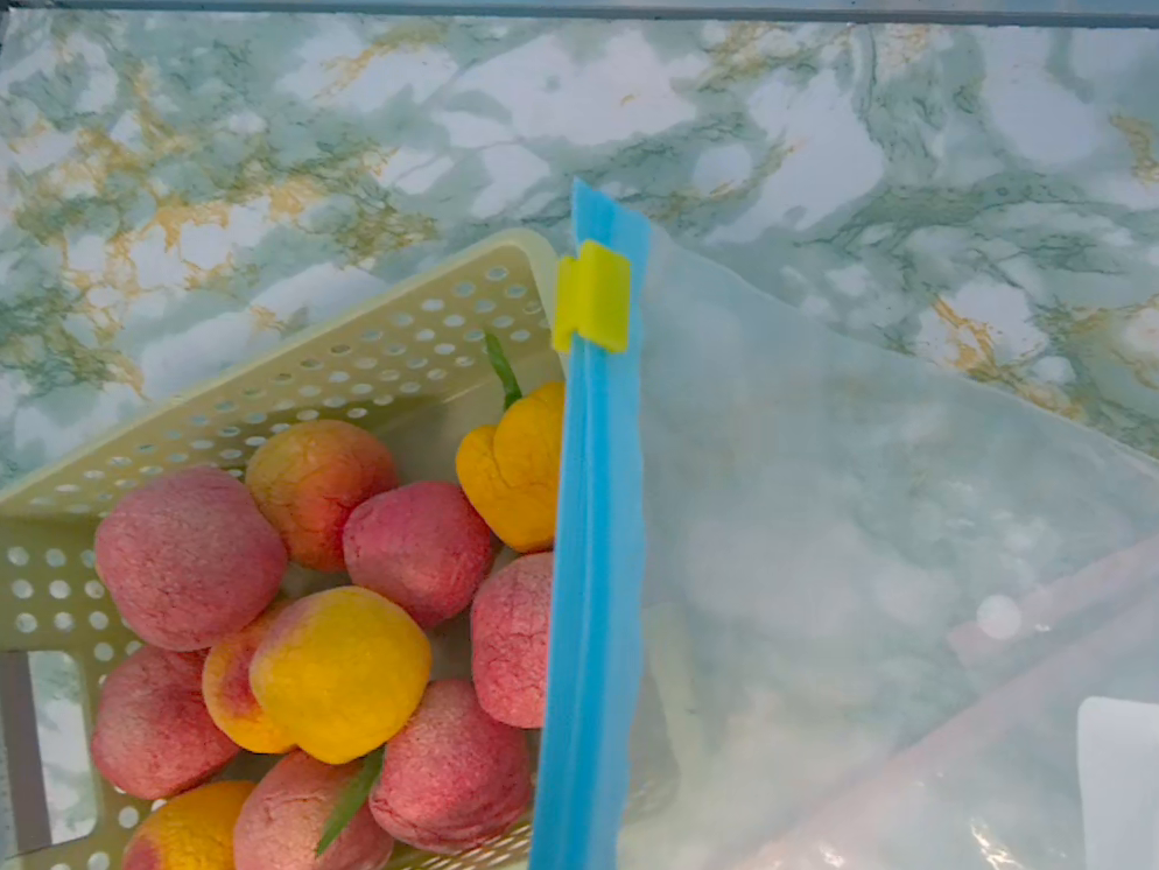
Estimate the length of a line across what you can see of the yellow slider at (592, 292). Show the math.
Physical size ≈ 1.4 cm
Endpoints: (590, 342), (595, 242)
Size in the image = √((595 - 590)² + (342 - 242)²) = 100 px
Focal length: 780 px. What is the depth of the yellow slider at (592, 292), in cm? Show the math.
Distance = focal length · physical size / size in the image = 780 · 1.4 / 100 = 10.9 cm
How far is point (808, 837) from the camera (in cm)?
32.1
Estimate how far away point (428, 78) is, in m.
0.422
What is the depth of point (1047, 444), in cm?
32.2
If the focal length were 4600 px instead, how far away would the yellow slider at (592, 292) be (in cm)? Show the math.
Distance = focal length · physical size / size in the image = 4600 · 1.4 / 100 = 64.4 cm
